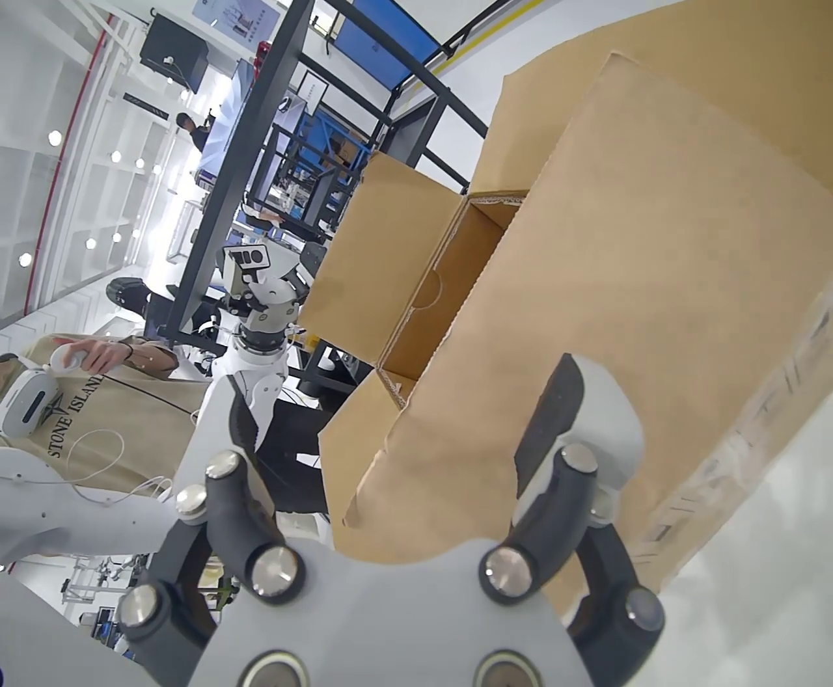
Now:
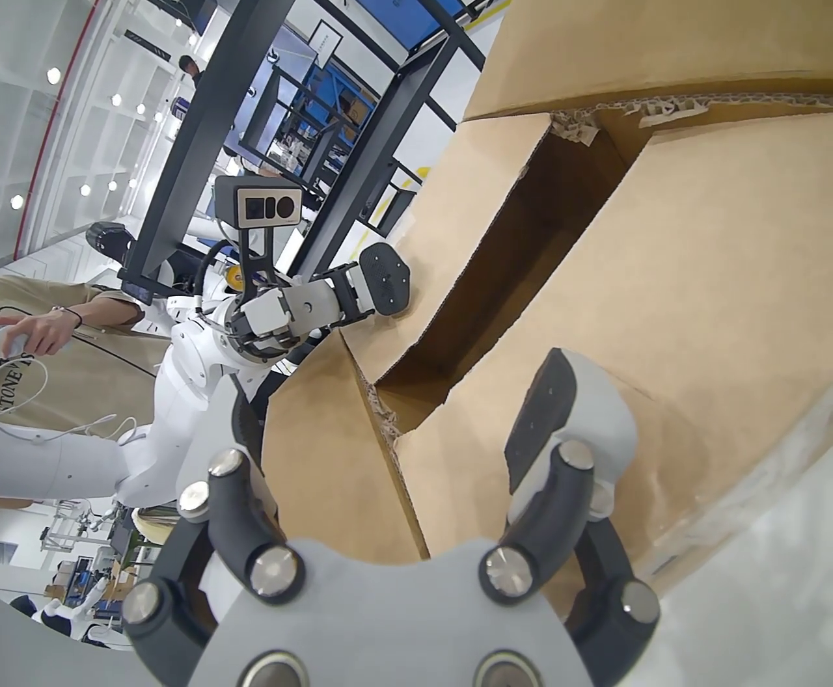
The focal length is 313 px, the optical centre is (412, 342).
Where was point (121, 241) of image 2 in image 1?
[140, 294]
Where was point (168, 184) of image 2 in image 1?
[200, 246]
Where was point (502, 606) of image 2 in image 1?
on the gripper
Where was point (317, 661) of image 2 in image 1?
on the gripper
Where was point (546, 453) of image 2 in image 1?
on the gripper
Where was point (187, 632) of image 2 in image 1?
on the gripper
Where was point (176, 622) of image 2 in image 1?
on the gripper
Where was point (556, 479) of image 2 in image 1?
on the gripper
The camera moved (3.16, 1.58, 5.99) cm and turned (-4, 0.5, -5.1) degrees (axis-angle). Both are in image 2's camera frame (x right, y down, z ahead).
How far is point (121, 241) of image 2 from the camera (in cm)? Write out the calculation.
Same point in image 1: (140, 294)
Lens distortion: too large to triangulate
Depth by eye ≈ 128.2 cm
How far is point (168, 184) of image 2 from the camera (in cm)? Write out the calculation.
Same point in image 1: (200, 246)
Lens distortion: too large to triangulate
Depth by eye ≈ 54.9 cm
